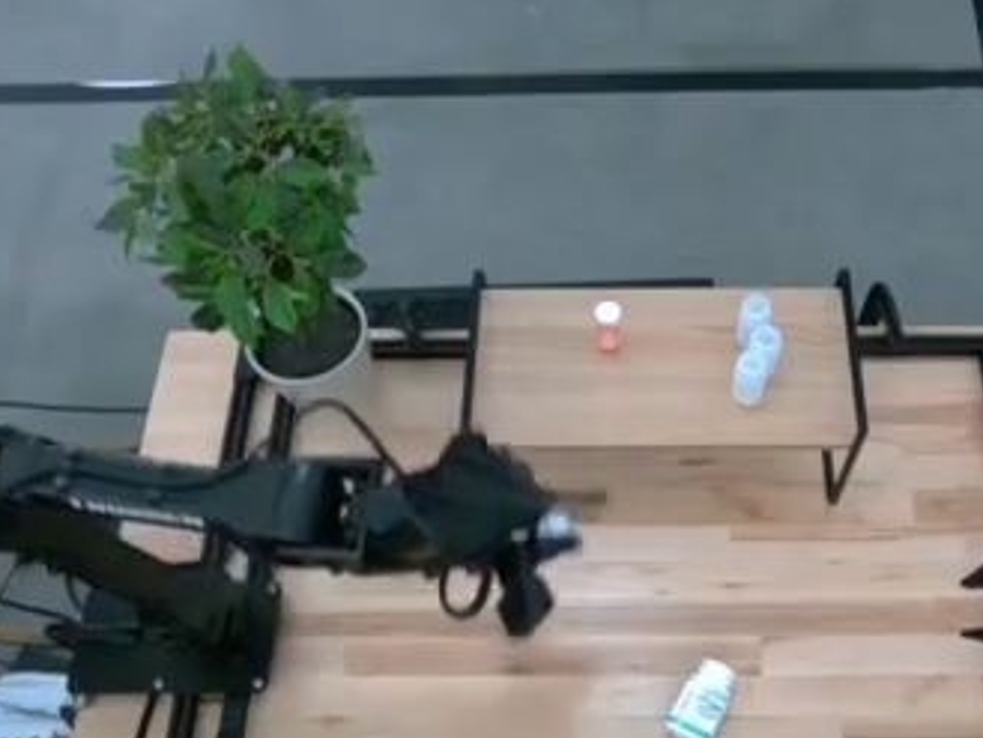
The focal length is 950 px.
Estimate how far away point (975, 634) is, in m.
0.724
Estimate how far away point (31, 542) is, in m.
0.733
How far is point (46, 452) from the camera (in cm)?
65.7
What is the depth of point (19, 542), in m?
0.721
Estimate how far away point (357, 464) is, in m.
0.704
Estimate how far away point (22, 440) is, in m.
0.656
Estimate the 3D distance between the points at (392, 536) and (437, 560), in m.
0.071
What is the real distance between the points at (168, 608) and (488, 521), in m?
0.349
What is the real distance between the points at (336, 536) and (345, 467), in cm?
5.2
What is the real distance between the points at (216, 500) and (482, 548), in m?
0.202
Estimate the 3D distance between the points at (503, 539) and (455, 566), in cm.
4.4
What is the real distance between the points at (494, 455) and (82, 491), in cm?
28.9
